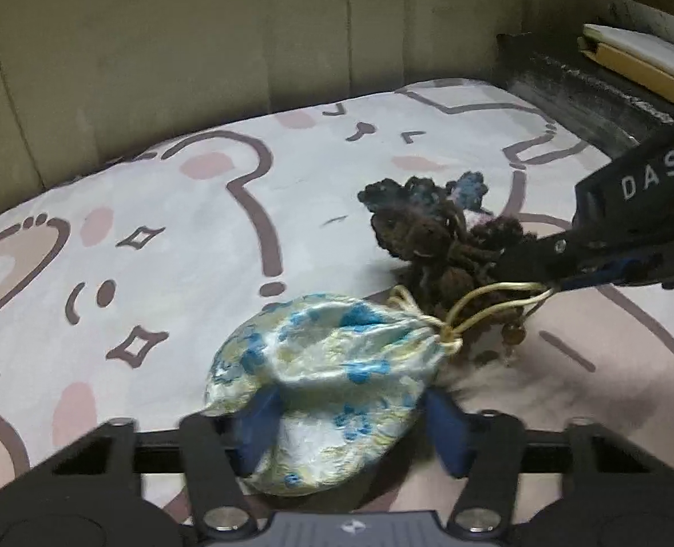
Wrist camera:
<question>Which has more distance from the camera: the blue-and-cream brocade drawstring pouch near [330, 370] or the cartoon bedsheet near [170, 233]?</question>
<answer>The cartoon bedsheet is more distant.</answer>
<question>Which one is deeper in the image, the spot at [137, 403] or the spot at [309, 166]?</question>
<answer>The farther one is the spot at [309, 166].</answer>
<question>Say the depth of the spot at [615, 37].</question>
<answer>About 0.322 m.</answer>
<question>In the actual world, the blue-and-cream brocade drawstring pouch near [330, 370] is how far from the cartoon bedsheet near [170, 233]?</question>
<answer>Best guess: 0.180 m.</answer>
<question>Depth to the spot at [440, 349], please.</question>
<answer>Its depth is about 0.163 m.</answer>
